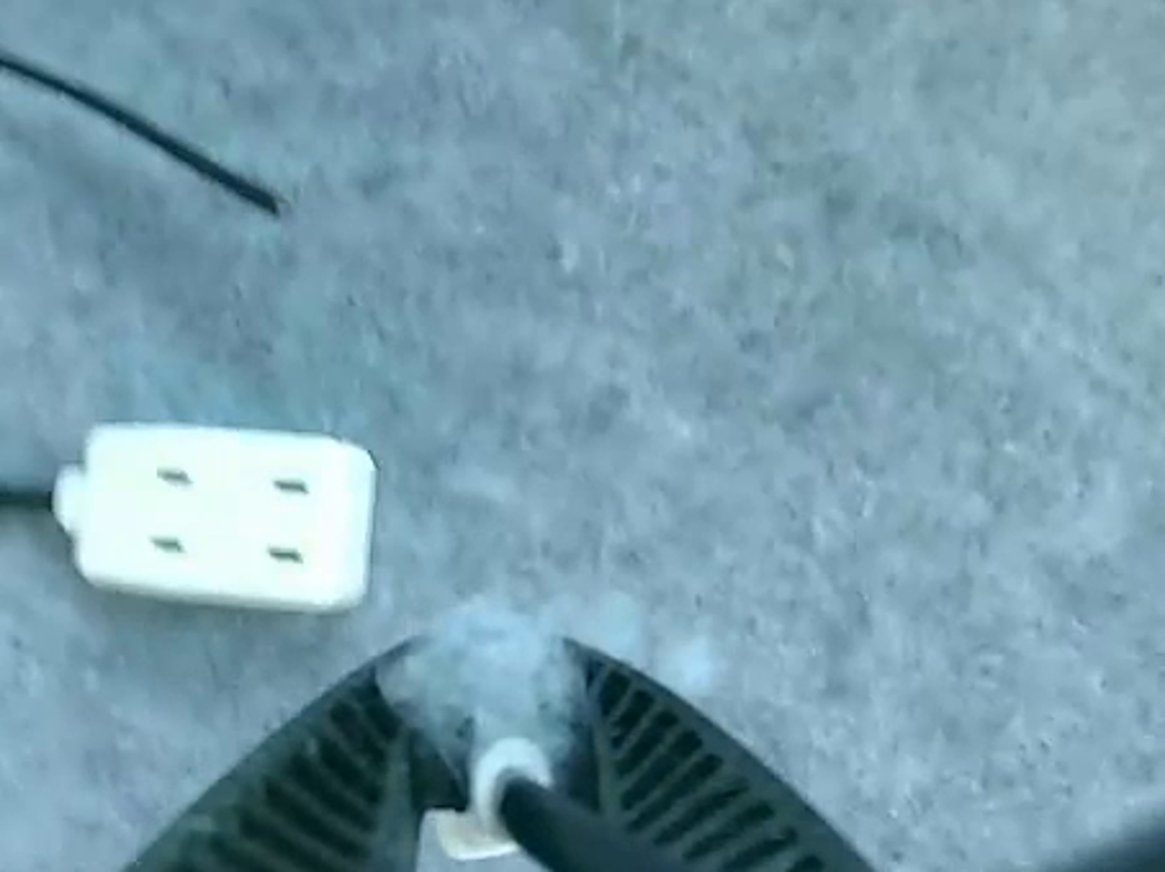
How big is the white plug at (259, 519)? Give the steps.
Actual span ≈ 5.8 cm
Endpoints: (54, 503), (372, 528)
Span in the image = √((372 - 54)² + (528 - 503)²) = 319 px
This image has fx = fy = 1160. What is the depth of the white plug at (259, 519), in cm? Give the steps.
Depth = focal length × actual span / span in the image = 1160 × 5.8 / 319 = 21.1 cm
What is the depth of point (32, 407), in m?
0.224
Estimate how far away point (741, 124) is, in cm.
22.1
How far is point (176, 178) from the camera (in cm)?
22.4
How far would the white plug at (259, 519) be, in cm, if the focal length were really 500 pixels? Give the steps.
Depth = focal length × actual span / span in the image = 500 × 5.8 / 319 = 9.1 cm
